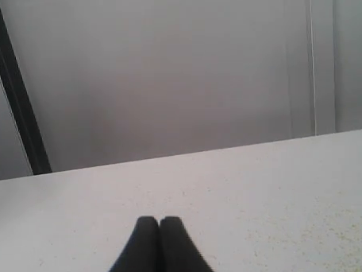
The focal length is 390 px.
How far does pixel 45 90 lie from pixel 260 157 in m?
0.68

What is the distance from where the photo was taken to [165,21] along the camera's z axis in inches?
40.99

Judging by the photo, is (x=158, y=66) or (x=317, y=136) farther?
(x=158, y=66)

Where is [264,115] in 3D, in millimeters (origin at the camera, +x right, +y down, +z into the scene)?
(237, -58, 1145)

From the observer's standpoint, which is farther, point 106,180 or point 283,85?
point 283,85

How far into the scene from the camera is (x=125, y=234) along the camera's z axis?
522mm

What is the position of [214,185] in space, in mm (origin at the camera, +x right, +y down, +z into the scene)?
(52, 77, 613)

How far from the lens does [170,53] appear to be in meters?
1.07

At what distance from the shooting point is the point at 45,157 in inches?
44.99

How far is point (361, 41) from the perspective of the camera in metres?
1.08

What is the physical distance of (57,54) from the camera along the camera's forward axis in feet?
3.47

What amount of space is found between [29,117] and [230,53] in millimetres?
584

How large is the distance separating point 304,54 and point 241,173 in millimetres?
579

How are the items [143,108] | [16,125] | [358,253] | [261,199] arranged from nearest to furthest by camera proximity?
[358,253] → [261,199] → [16,125] → [143,108]

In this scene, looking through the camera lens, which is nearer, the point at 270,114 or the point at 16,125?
the point at 16,125

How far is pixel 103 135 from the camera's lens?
1.14 metres

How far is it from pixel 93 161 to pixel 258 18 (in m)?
0.62

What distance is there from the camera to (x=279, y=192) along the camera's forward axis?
22.10 inches

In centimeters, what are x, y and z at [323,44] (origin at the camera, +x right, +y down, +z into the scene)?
(37.5, -24.1, 108.1)

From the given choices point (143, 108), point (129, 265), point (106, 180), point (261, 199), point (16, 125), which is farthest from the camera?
point (143, 108)

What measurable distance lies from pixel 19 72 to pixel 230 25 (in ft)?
1.92

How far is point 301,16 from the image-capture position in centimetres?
105.3

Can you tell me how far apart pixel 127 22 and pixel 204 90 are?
0.916 feet
